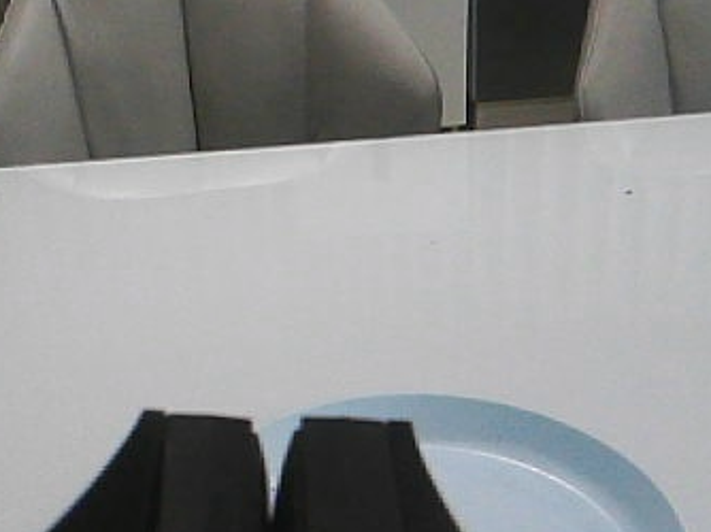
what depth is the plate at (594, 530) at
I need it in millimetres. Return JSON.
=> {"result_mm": 409}
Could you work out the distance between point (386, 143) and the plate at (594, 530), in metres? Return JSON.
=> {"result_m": 0.524}
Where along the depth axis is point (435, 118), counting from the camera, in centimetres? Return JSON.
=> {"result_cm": 108.4}
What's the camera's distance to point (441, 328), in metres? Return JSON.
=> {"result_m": 0.570}
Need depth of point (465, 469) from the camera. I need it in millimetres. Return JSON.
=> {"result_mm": 451}
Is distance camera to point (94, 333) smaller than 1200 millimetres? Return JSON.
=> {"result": true}
